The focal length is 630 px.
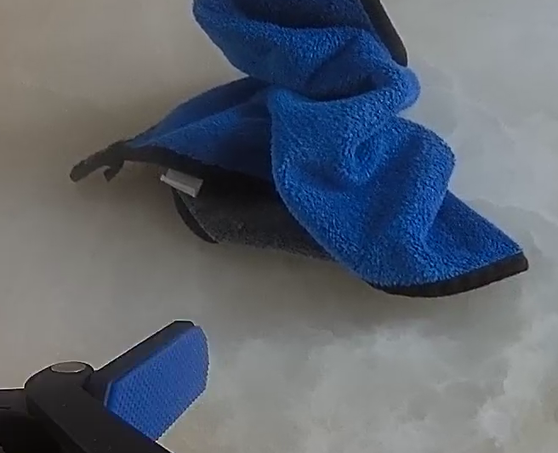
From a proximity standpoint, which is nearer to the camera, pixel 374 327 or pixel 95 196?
pixel 374 327

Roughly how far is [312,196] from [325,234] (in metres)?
0.02

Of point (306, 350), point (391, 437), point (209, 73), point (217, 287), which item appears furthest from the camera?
point (209, 73)

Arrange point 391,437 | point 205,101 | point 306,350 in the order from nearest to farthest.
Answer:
point 391,437, point 306,350, point 205,101

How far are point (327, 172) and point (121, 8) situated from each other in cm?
33.2

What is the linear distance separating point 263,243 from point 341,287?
0.146ft

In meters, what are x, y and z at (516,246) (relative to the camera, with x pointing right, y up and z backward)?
(0.109, -0.010, -0.280)

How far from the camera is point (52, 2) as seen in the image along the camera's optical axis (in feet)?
1.85

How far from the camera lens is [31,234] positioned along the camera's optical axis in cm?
37.1

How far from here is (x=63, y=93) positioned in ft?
1.51

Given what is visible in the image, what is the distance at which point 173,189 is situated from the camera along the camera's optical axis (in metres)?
0.34

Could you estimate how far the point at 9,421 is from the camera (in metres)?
0.08

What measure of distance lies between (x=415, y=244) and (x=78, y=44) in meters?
0.36

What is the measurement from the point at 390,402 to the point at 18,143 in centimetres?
31.7

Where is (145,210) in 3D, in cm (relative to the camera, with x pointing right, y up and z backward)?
(-7.8, 0.9, -36.7)

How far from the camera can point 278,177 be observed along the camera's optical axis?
0.29 meters

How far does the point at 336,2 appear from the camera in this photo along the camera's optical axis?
29.8cm

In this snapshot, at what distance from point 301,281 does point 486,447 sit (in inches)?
4.78

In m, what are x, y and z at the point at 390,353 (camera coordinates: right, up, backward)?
(0.049, -0.058, -0.284)

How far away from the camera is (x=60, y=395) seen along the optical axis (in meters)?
0.09

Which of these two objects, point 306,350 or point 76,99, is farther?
point 76,99

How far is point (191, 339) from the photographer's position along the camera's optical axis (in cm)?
12.6

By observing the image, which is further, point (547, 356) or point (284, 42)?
point (284, 42)
